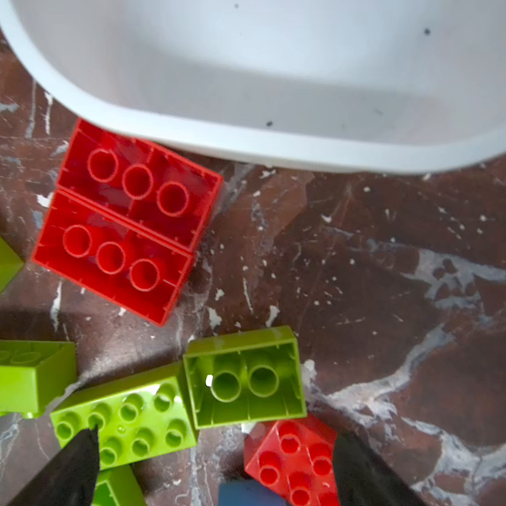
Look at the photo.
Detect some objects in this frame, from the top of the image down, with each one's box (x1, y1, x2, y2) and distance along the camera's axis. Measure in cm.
1. red toy brick: [57, 120, 222, 252], 12.9 cm
2. red toy brick: [32, 189, 194, 326], 13.2 cm
3. green toy brick: [184, 326, 307, 429], 13.5 cm
4. green toy brick: [51, 362, 197, 469], 13.9 cm

